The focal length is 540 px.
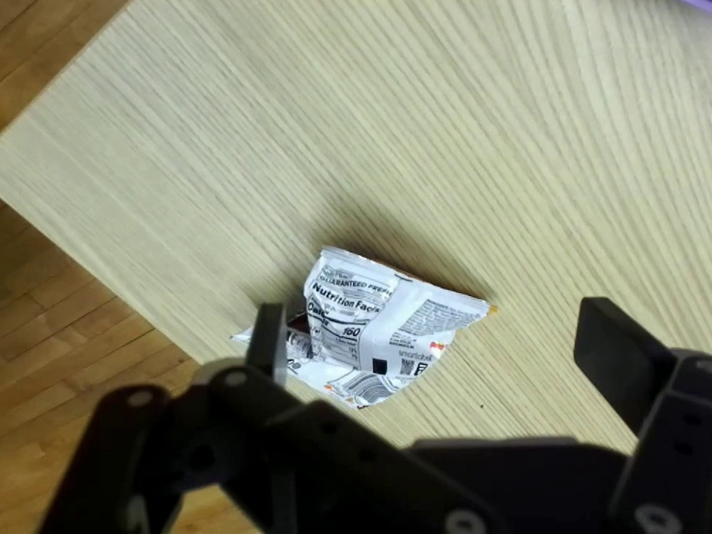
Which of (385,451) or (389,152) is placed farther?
(389,152)

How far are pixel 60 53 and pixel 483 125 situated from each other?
94.1cm

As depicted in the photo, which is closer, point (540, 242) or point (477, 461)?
point (477, 461)

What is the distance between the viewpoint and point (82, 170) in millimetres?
298

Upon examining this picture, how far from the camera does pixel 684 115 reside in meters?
0.28

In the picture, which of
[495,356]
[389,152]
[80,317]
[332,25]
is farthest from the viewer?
[80,317]

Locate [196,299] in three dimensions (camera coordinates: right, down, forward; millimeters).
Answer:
(-102, 21, 344)

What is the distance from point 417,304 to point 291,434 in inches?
8.70

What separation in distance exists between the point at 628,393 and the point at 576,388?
263mm

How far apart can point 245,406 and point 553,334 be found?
0.29m

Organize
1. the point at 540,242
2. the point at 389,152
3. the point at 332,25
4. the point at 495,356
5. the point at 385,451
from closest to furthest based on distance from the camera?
1. the point at 385,451
2. the point at 332,25
3. the point at 389,152
4. the point at 540,242
5. the point at 495,356

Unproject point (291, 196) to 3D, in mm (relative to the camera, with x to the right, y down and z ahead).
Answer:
(-37, -40, 307)

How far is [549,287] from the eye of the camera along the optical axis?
338mm

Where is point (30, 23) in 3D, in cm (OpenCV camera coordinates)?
(-56.6, -42.4, 91.9)

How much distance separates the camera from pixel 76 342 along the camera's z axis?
4.347 feet

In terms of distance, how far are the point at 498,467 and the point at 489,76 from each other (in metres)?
0.22

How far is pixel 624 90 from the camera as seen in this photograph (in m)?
0.28

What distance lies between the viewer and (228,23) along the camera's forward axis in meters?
0.26

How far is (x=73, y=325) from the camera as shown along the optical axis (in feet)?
4.25

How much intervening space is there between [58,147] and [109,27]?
0.07 meters

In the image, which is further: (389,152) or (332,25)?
(389,152)

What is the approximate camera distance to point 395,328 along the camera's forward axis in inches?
12.45

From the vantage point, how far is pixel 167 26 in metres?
0.26
